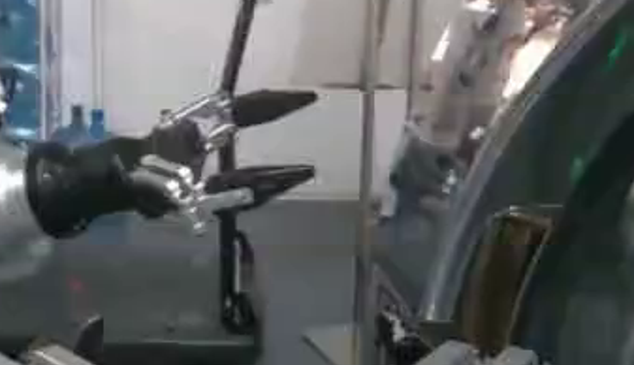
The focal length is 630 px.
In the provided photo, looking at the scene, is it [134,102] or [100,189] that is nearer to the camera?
[100,189]

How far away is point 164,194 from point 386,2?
120.1cm

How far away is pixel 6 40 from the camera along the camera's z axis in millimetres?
2658

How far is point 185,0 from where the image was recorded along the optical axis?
308.3 centimetres

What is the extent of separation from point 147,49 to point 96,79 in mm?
301

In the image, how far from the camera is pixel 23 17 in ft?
8.71

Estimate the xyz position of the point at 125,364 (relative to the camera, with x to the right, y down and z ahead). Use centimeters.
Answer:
(-35.0, 33.1, 109.6)

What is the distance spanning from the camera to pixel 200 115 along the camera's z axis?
436mm

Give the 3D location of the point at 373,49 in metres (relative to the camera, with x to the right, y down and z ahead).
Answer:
(0.124, -0.305, 1.475)

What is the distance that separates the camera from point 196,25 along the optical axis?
311.8 cm

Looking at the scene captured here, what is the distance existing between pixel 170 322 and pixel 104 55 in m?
2.22

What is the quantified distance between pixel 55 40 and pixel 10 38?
282 mm

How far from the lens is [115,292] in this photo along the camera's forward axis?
129.6 centimetres

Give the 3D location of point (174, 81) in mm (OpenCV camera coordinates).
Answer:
(-738, -518, 3136)

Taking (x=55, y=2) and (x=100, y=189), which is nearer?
(x=100, y=189)

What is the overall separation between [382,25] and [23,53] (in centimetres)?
193.8

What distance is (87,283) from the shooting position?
1332 mm

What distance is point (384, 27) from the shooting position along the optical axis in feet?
4.86

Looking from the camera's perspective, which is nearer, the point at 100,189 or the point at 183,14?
the point at 100,189

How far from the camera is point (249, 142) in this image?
327.7cm

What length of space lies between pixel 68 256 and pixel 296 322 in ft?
2.10
